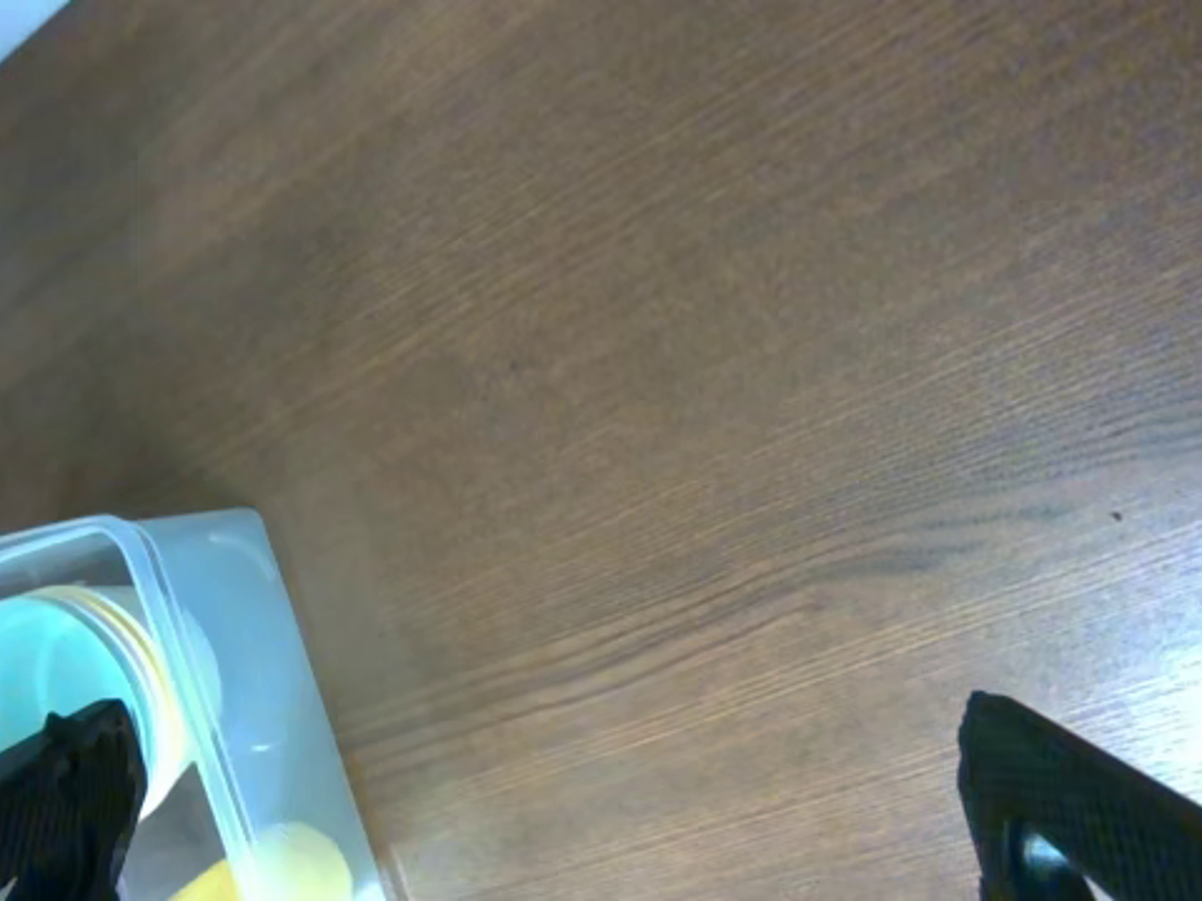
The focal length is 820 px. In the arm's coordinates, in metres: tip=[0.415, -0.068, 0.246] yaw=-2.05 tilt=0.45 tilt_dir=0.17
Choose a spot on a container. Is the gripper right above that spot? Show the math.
Container: pixel (264, 787)
Going straight down, the gripper lands at: (707, 490)
Error right in the image ≈ -0.172 m
Error up in the image ≈ -0.123 m
Image right, in the arm's axes = (cos(yaw), sin(yaw)) = (cos(-2.05), sin(-2.05)) = (-0.461, -0.887)
Image up, in the arm's axes = (-sin(yaw), cos(yaw)) = (0.887, -0.461)
Move = error right × image right + error up × image up = -0.172 × (-0.461, -0.887) + (-0.123) × (0.887, -0.461) = (-0.030, 0.209) m
New position = tip + move = (0.415, -0.068) + (-0.030, 0.209) = (0.385, 0.141) m
Distance to move = √((-0.030)² + 0.209²) = 0.211 m
Lined up (within 0.02 m)? 0.211 ≥ 0.02, so no
